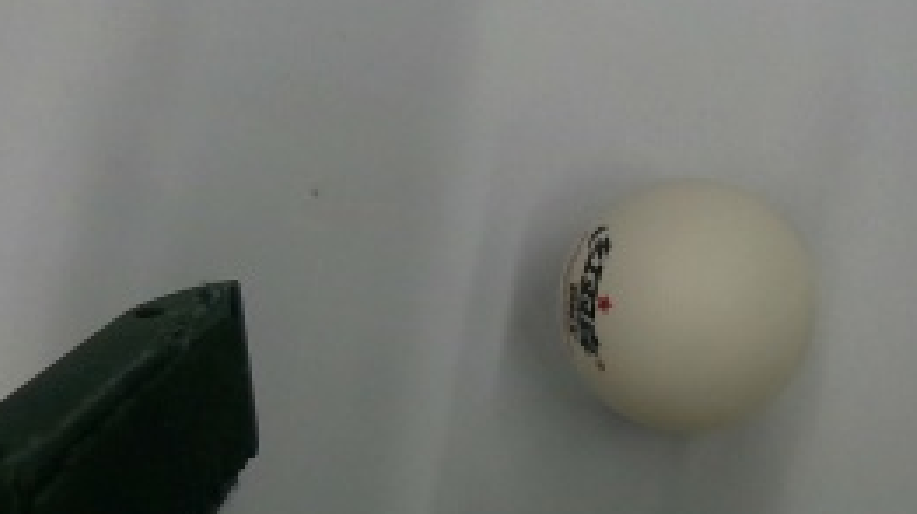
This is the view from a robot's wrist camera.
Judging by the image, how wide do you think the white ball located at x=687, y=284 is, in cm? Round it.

4

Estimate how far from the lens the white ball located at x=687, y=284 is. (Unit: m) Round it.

0.11

